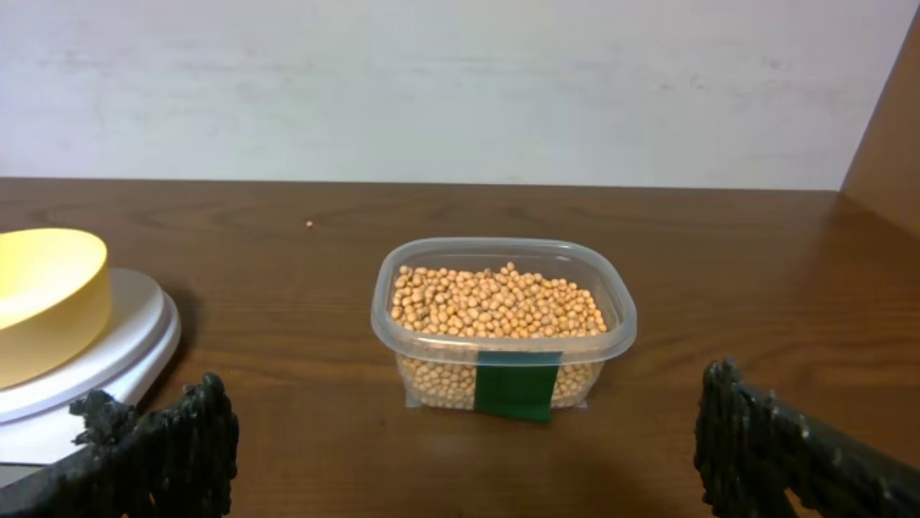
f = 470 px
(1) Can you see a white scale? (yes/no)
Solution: yes
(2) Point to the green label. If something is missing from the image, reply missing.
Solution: column 516, row 384
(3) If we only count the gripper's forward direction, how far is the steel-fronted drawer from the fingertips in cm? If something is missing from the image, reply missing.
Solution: missing
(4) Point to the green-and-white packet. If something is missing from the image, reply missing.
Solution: missing
